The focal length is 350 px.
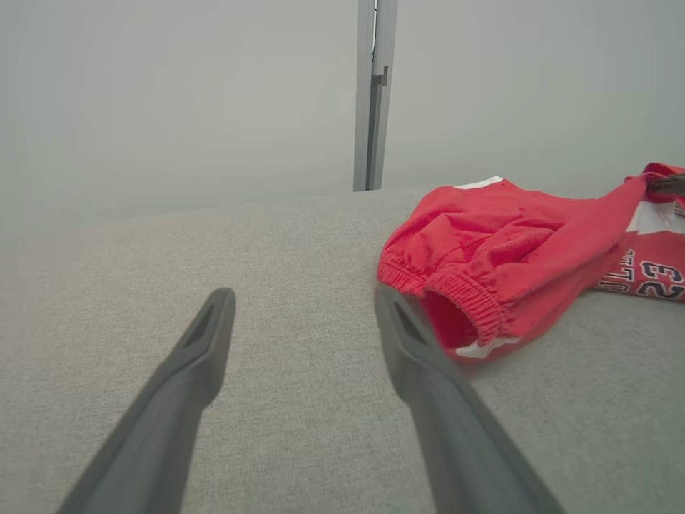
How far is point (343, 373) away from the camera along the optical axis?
214 mm

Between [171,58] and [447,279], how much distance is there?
2.104 ft

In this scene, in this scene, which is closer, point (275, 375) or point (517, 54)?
point (275, 375)

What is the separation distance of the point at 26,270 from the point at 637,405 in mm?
506

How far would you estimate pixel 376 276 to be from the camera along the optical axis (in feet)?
0.97

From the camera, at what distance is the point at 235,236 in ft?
1.20

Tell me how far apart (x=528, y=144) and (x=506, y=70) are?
7.22 inches

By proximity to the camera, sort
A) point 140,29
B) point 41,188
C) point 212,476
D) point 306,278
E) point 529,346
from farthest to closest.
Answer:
point 41,188 → point 140,29 → point 306,278 → point 529,346 → point 212,476

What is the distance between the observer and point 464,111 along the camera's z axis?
779 millimetres

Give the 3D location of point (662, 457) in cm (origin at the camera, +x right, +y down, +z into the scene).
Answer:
(17.0, 10.6, 18.7)

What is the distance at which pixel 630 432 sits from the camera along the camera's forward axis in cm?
19.5

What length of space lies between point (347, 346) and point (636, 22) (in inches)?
38.24

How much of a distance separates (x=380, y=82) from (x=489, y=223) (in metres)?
0.54

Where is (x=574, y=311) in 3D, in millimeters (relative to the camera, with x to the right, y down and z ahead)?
(168, 40, 265)

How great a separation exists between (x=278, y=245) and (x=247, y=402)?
0.18 metres

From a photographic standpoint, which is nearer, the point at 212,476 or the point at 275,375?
the point at 212,476

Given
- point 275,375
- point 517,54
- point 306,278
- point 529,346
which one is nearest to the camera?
point 275,375

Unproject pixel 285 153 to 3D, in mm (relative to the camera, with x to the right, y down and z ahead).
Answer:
(-119, -215, 727)

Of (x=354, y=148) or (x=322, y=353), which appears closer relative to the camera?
(x=322, y=353)

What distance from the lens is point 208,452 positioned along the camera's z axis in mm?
171

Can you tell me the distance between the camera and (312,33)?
63.4 centimetres

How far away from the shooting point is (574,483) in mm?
175

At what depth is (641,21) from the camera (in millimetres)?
764
